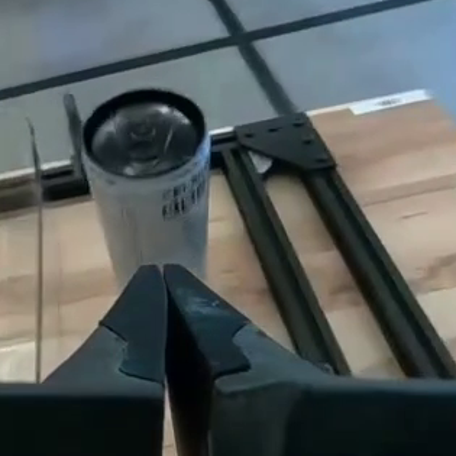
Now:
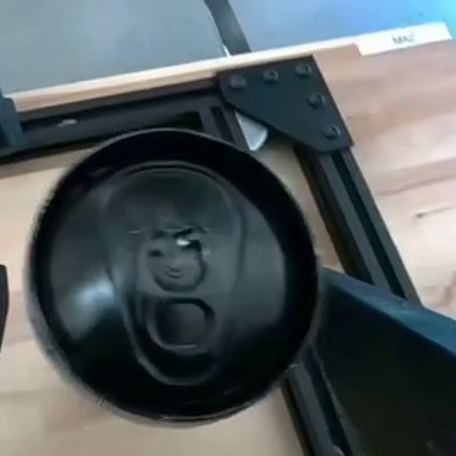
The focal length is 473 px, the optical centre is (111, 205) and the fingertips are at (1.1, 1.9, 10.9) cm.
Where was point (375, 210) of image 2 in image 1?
[359, 211]
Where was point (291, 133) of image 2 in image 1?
[289, 160]
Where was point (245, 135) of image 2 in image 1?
[255, 164]
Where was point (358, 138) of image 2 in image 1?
[349, 168]
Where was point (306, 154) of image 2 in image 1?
[305, 177]
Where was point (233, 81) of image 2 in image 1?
[246, 131]
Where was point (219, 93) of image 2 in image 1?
[236, 139]
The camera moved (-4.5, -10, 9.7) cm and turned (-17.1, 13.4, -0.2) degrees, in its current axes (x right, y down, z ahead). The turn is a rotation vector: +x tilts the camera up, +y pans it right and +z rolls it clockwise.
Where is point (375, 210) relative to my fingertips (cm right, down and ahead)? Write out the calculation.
In image 1: (359, 211)
Lens distortion: small
Without the rotation = (359, 211) rotated by (17.1, -13.4, 0.2) degrees = (238, 72)
Shift in y = 72 − 210 = -138 px
Pixels from centre = 72 − 205 = -133 px
Depth = (focal length × move down − pixels from centre × move ahead) / shift = (473 × (-10) − (-133) × 9.7) / (-138) = (-4730 − (-1290.1)) / (-138) = -3439.9 / (-138) = 24.9 cm
Right of the camera = (x − centre x) × depth / focal length = (375 − 111) × 24.9 / 473 = 13.9 cm
Down from the camera = (y − centre y) × depth / focal length = (210 − 205) × 24.9 / 473 = 0.3 cm
Offset = (right, down, depth) − fingertips = (13.9, 0.3, 24.9) − (1.1, 1.9, 10.9) = (12.8, -1.6, 14.0) cm
Between the fingers? no
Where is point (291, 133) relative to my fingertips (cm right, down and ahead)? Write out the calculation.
In image 1: (289, 160)
Lens distortion: small
Without the rotation = (289, 160) rotated by (17.1, -13.4, 0.2) degrees = (179, 16)
Shift in y = 16 − 133 = -117 px
Pixels from centre = 16 − 205 = -189 px
Depth = (focal length × move down − pixels from centre × move ahead) / shift = (473 × (-10) − (-189) × 9.7) / (-117) = (-4730 − (-1833.3)) / (-117) = -2896.7 / (-117) = 24.8 cm
Right of the camera = (x − centre x) × depth / focal length = (291 − 111) × 24.8 / 473 = 9.4 cm
Down from the camera = (y − centre y) × depth / focal length = (133 − 205) × 24.8 / 473 = -3.8 cm
Offset = (right, down, depth) − fingertips = (9.4, -3.8, 24.8) − (1.1, 1.9, 10.9) = (8.3, -5.7, 13.9) cm
Between the fingers? no
